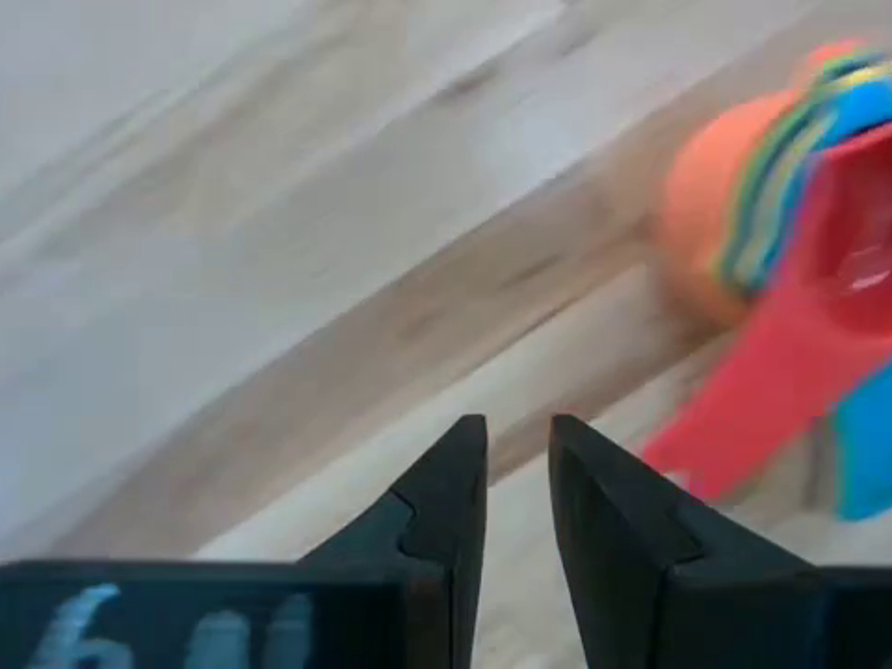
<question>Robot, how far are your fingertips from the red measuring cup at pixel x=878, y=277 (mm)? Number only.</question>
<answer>142</answer>
